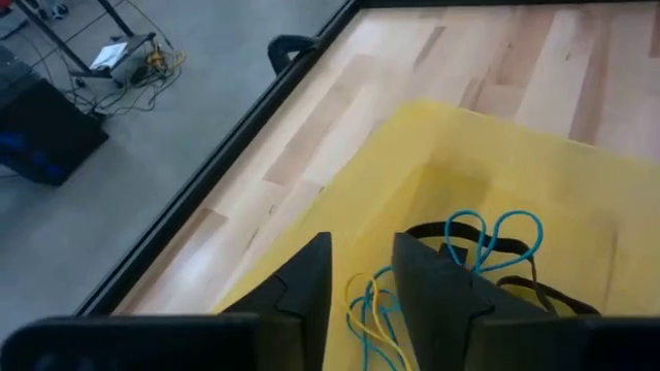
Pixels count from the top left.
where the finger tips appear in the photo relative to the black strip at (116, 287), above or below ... above
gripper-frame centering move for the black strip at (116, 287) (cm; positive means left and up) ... [22.0, -14.3]
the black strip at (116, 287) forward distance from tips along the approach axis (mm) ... 171
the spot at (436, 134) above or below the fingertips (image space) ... above
